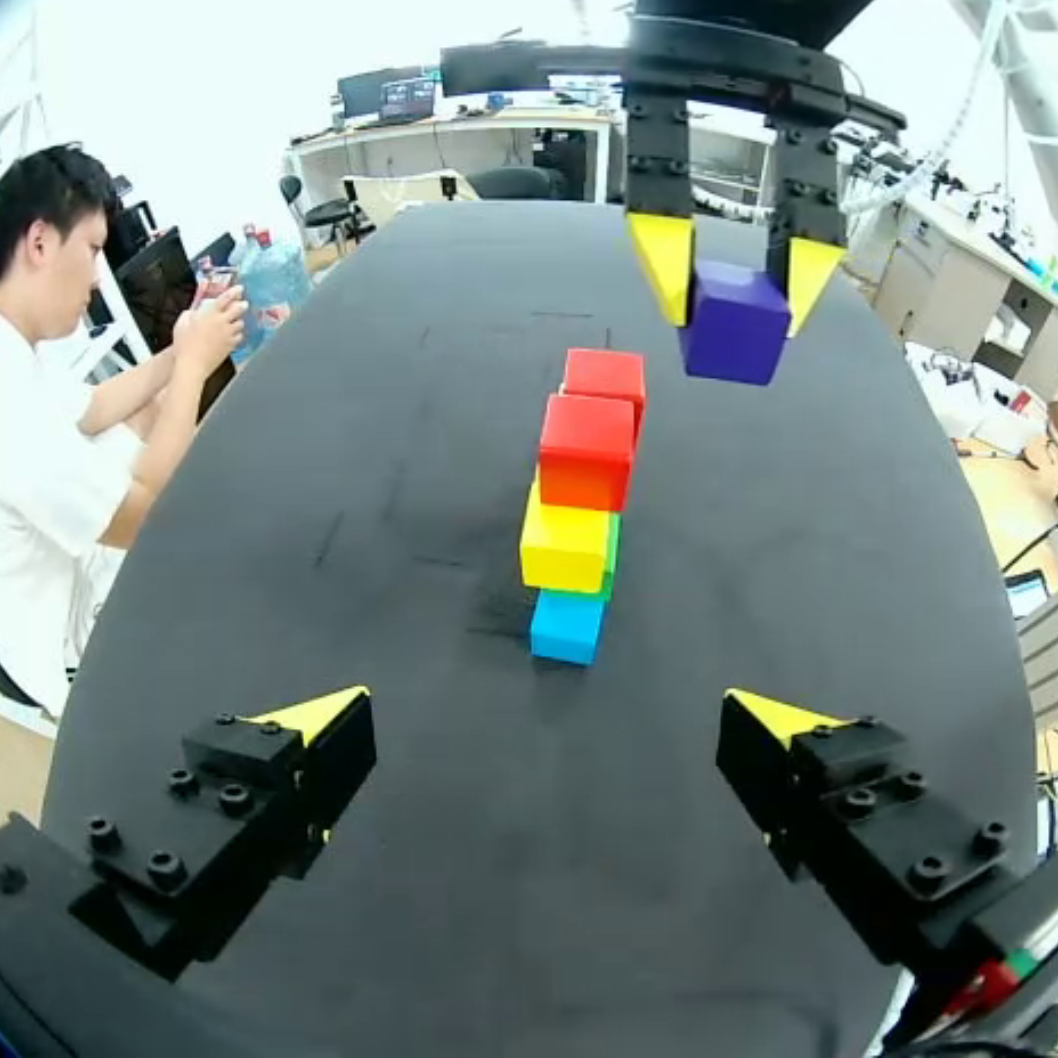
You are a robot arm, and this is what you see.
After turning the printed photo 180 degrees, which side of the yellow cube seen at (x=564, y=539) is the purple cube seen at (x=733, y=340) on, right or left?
Left

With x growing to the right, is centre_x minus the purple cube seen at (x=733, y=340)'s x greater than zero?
No

